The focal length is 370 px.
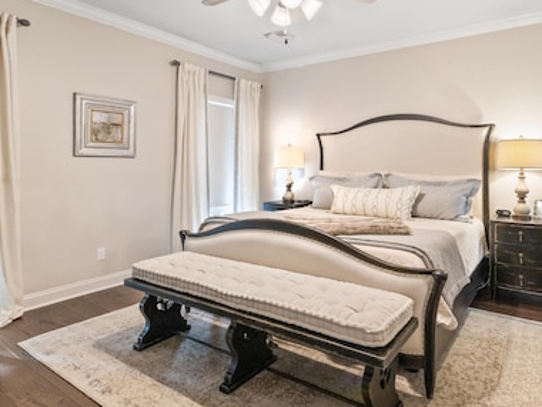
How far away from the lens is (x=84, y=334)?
9.60 feet

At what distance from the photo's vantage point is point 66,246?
12.2 feet

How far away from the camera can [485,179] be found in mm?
3555

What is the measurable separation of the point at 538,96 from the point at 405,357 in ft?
9.50

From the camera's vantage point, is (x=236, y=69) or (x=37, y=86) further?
(x=236, y=69)

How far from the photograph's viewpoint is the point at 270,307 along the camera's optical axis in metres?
1.93

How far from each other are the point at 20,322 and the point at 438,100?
14.2 feet

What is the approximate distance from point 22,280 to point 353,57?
13.4 feet

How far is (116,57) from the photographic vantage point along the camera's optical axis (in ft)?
12.8

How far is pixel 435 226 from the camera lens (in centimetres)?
297

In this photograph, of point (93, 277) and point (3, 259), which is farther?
point (93, 277)

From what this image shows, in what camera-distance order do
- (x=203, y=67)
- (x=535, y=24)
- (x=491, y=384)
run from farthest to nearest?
(x=203, y=67), (x=535, y=24), (x=491, y=384)

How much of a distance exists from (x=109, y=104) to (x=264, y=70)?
2388 mm

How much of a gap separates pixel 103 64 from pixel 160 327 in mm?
2614

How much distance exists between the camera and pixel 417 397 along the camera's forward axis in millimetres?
1995

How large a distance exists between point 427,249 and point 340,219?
958 mm

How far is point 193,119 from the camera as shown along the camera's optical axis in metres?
4.51

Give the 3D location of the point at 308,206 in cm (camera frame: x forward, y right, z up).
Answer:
(459, 50, -2)

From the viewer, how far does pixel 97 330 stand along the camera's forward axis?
299 centimetres

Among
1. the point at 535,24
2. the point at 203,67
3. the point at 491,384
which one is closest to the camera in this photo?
the point at 491,384

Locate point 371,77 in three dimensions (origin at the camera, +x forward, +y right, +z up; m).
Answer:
(4.35, 1.26, 1.55)

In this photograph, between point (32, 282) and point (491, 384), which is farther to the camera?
point (32, 282)

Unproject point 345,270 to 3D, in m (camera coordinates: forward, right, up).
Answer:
(2.18, 0.45, -0.38)
